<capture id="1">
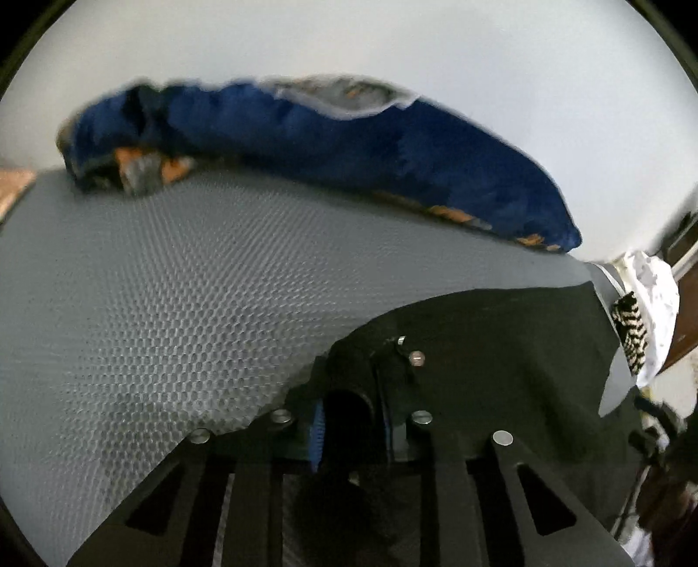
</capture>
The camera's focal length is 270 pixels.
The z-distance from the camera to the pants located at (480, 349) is nineteen centimetres.
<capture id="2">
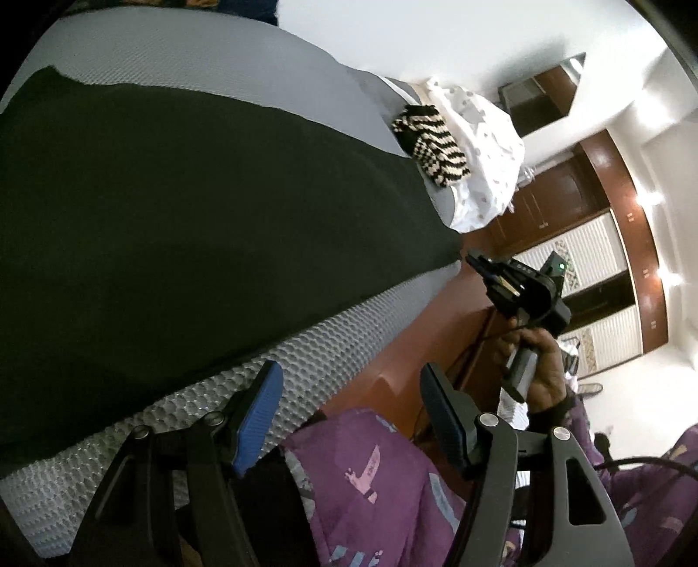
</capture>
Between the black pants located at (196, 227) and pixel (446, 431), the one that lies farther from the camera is the black pants located at (196, 227).
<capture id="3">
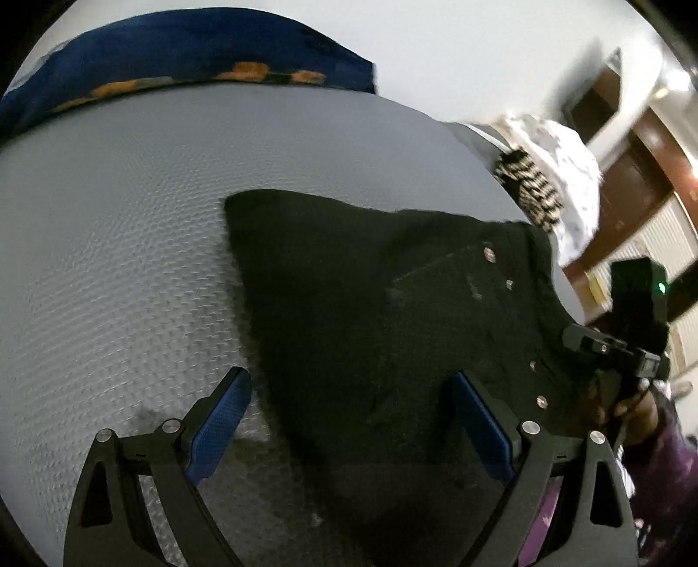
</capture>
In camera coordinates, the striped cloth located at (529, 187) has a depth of sixty centimetres.
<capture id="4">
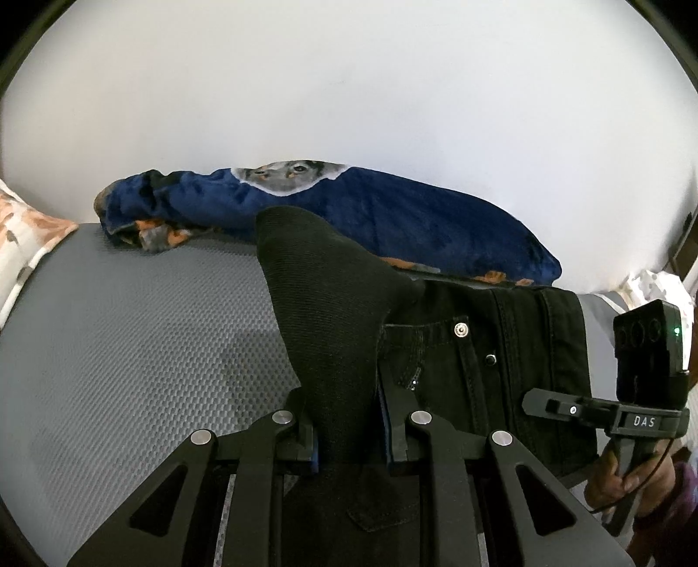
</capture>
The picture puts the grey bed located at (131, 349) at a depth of eighteen centimetres.
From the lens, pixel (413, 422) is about seven centimetres away.
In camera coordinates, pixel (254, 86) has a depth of twenty-six centimetres.
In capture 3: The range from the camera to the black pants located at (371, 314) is eleven centimetres.
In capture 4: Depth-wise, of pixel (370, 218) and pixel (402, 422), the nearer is pixel (402, 422).
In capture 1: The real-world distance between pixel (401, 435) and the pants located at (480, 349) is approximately fourteen centimetres.
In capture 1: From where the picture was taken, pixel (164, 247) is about fifteen centimetres away.
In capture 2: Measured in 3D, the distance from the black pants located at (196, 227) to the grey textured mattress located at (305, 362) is ten centimetres.
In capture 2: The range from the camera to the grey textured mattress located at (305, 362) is fifteen centimetres.
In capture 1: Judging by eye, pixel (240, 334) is fourteen centimetres from the camera.
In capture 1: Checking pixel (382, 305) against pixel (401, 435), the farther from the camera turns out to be pixel (382, 305).
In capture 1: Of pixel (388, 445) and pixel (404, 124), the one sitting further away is pixel (404, 124).
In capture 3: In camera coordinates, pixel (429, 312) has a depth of twelve centimetres.
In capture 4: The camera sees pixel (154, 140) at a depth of twenty-seven centimetres.
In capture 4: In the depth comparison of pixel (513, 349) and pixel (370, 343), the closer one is pixel (370, 343).
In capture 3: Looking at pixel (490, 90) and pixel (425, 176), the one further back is pixel (490, 90).
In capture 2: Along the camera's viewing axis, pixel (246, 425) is seven centimetres out.
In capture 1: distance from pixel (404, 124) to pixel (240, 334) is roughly nineteen centimetres
